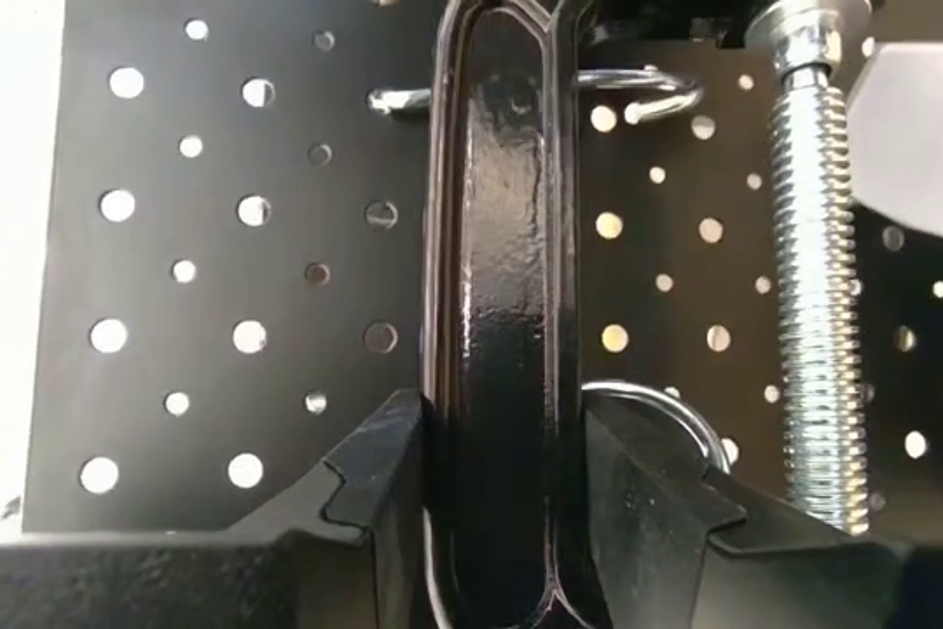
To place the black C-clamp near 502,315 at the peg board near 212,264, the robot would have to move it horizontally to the left in the image.
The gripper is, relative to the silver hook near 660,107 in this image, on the left.
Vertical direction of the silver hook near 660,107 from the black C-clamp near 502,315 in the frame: up
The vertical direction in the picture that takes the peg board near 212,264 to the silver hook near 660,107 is up.
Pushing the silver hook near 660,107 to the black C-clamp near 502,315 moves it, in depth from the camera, closer
